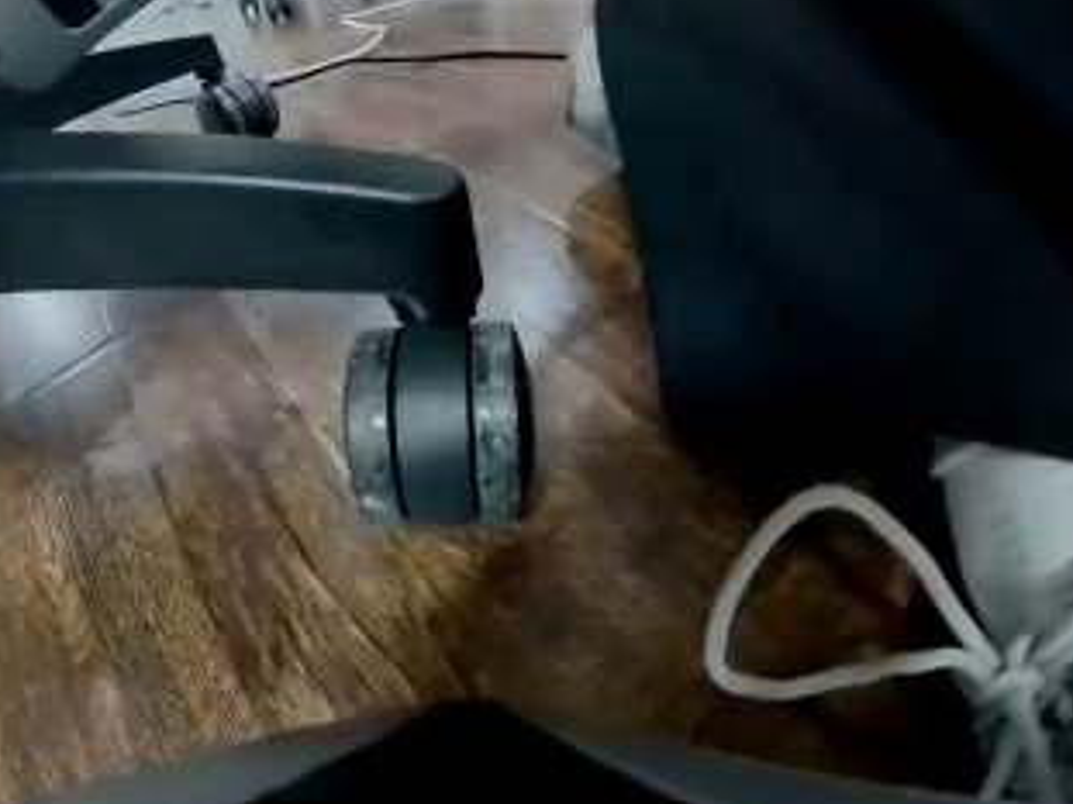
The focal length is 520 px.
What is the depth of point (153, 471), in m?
0.195
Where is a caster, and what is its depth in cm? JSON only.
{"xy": [439, 415], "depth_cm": 12.6}
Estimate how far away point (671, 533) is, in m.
0.163
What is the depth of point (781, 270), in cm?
15.8
